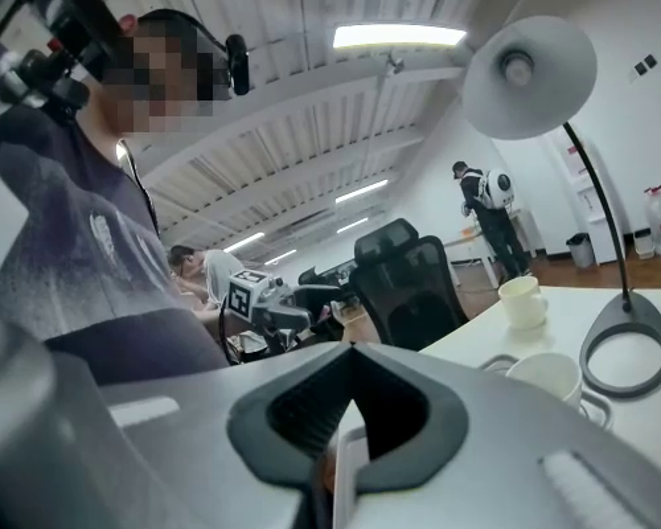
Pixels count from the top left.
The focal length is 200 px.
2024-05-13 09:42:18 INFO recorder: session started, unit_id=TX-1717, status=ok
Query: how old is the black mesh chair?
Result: The photo doesn't show the chair's age, so I can't tell.
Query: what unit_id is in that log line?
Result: The unit_id is TX-1717.
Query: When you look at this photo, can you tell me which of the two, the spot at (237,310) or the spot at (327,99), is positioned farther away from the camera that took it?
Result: The spot at (327,99) is further away.
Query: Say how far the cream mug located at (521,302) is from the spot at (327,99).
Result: Looks like 7.1 feet.
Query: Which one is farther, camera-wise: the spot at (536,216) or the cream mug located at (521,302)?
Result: The spot at (536,216) lies farther out.
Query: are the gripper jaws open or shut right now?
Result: The jaws are open, with a gap between them.
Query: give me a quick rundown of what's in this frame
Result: It's an indoor workspace with a white ceiling and strip lights, seen over a dark gripper. A table on the right holds two pale cups and a desk lamp, with a black mesh office chair behind it. A person with a blurred face is close on the left, and two more people are in the background.
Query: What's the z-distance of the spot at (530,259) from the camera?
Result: It's roughly 6.1 feet from the lens.
